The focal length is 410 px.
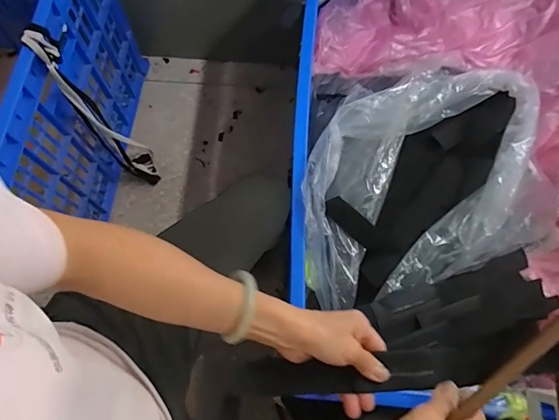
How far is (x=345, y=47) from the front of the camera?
2.704 ft

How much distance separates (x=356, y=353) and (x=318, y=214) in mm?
280

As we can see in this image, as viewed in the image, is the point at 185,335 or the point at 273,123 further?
the point at 273,123

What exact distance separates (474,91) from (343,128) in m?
0.196

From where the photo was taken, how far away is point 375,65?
0.831m

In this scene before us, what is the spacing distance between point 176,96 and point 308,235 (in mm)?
722

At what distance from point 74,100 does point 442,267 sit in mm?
722

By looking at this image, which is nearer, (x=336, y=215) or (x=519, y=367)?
(x=519, y=367)

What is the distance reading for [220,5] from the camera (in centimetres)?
110.1

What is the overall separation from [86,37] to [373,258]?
28.90 inches

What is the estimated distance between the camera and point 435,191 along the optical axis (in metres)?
0.689

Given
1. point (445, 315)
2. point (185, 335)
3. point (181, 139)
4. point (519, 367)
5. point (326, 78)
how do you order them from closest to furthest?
point (519, 367)
point (185, 335)
point (445, 315)
point (326, 78)
point (181, 139)

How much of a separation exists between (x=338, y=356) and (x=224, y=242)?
24.6cm

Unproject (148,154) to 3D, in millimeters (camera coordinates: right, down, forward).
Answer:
(-344, -146, 1059)

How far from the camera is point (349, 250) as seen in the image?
2.278 feet

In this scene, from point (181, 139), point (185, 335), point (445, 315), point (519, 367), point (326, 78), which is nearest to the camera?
point (519, 367)

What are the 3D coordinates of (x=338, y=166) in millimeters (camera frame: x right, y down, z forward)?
(99, -74, 704)

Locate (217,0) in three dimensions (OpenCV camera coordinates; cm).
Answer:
(-16.7, -56.3, 108.7)

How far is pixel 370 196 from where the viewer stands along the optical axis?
69.3 centimetres

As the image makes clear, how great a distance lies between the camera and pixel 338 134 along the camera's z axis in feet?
2.229

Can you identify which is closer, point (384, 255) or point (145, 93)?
point (384, 255)

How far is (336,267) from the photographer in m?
0.672

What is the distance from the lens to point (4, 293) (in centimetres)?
23.3
